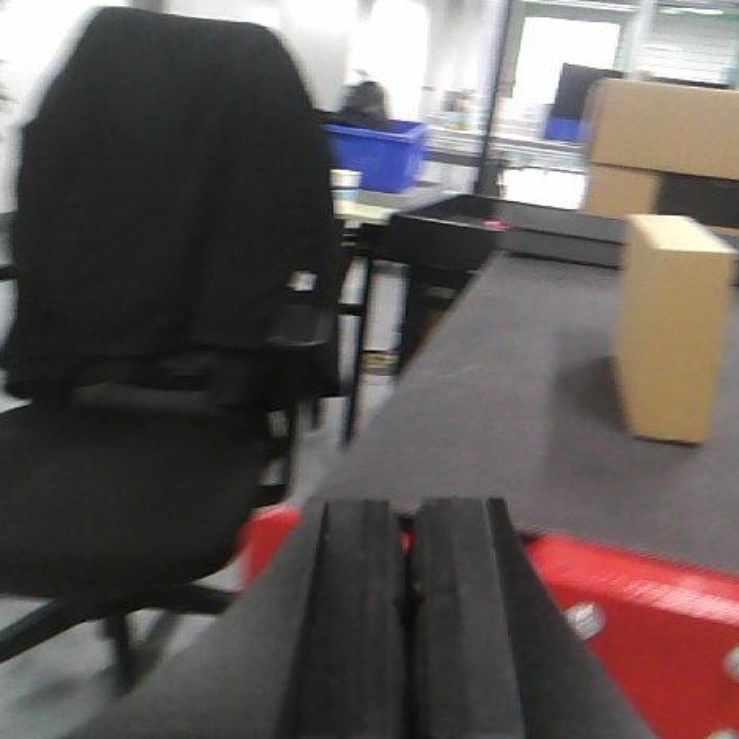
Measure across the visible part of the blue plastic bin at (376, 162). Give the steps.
Physical size ≈ 14.9 cm
Opposite edges: (376, 131), (376, 189)
Size in pixels = 189 - 131 = 58 px
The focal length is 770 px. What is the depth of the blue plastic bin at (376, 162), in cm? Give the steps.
Distance = focal length · physical size / size in pixels = 770 · 14.9 / 58 = 197.8 cm
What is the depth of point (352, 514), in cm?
10.3
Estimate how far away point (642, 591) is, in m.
0.404
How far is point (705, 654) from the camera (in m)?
0.392
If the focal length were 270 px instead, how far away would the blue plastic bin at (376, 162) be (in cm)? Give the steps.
Distance = focal length · physical size / size in pixels = 270 · 14.9 / 58 = 69.4 cm
